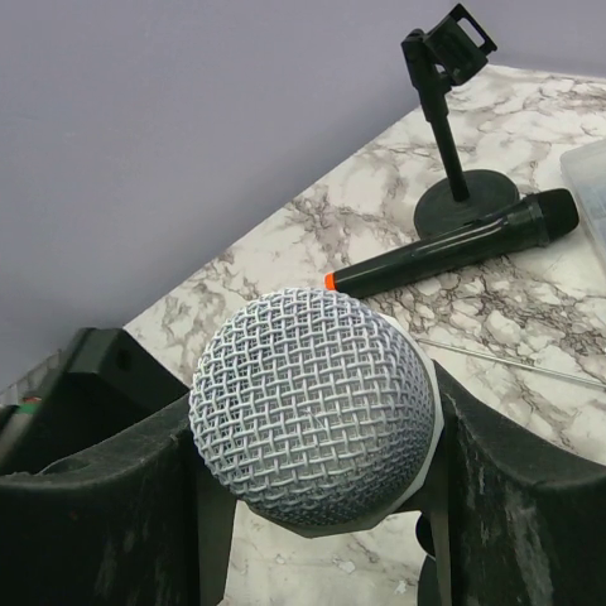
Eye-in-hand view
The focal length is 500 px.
> To place a cup beside the black microphone @ (544,215) on the side away from the grey-white microphone @ (317,407), should it go right or left of the black microphone @ (544,215) in the image?
right
> If the picture were rotated 270 degrees clockwise, would the black microphone @ (544,215) appear below or above the grey-white microphone @ (317,407)?
above
> If the grey-white microphone @ (317,407) gets picked up only if it is not closer to the camera than the black microphone @ (544,215), does the grey-white microphone @ (317,407) get picked up?
no
> Suppose scene points in front of the lens get negative z values. Which object's z is the minimum of the two, the black microphone @ (544,215) or the grey-white microphone @ (317,407)?
the black microphone
